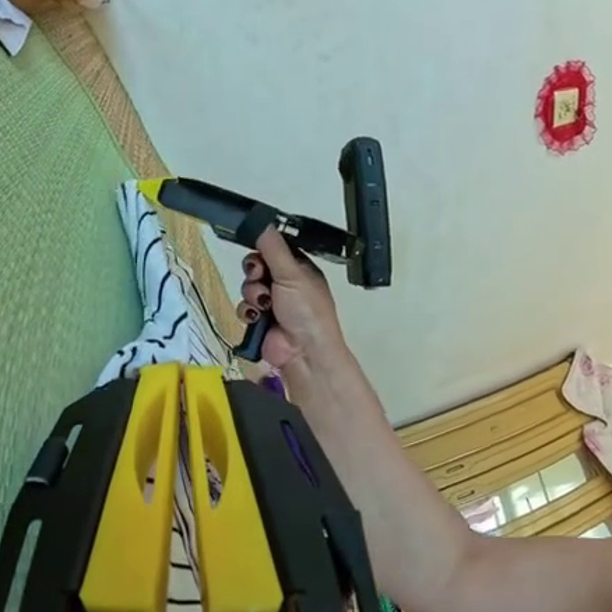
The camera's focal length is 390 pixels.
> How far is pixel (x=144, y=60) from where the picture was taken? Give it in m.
From where the picture was taken, pixel (x=144, y=60) is about 0.8 m away.
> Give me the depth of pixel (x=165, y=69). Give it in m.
From the lens, pixel (x=165, y=69) is about 0.8 m away.
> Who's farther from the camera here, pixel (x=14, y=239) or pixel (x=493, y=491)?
In terms of distance to the camera, between pixel (x=14, y=239) and pixel (x=493, y=491) the larger belongs to pixel (x=493, y=491).
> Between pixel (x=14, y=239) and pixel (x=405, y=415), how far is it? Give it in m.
Pixel (x=405, y=415) and pixel (x=14, y=239) are 2.7 m apart.
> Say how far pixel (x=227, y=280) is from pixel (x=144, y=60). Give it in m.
The distance from pixel (x=227, y=280) to pixel (x=144, y=60) is 0.7 m.
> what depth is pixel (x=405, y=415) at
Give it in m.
Measured from the camera, pixel (x=405, y=415) is 2.7 m away.
